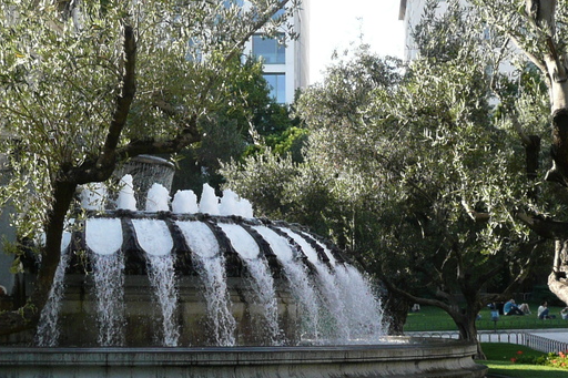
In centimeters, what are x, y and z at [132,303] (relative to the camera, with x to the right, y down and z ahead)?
(-207, 156, 1383)

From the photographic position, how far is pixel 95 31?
8542 millimetres

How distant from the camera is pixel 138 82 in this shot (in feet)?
29.6

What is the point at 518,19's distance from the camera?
995cm

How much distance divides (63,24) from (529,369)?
1330 cm

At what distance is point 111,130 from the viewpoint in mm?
7559

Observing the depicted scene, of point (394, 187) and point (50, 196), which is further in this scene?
point (394, 187)

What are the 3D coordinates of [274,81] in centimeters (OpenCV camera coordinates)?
(-65, -711, 6743)

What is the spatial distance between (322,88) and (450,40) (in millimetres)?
12195

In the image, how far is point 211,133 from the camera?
4309cm

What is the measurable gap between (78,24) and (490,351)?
1657cm

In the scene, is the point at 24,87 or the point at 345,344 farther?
the point at 345,344

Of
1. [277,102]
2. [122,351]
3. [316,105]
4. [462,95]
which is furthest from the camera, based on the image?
[277,102]

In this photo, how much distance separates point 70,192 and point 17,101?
33.7 inches

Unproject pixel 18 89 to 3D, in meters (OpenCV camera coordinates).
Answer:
(-2.06, -0.77, 7.81)

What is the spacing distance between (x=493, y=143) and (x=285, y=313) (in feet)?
14.8

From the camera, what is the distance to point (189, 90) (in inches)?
360

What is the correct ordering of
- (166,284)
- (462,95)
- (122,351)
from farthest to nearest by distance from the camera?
(166,284) > (122,351) > (462,95)

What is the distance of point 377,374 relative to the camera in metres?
13.1

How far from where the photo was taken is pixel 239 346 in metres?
13.1

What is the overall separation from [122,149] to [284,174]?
21443 mm

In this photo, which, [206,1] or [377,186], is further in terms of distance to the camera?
[377,186]

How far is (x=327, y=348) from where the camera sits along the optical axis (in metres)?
13.0
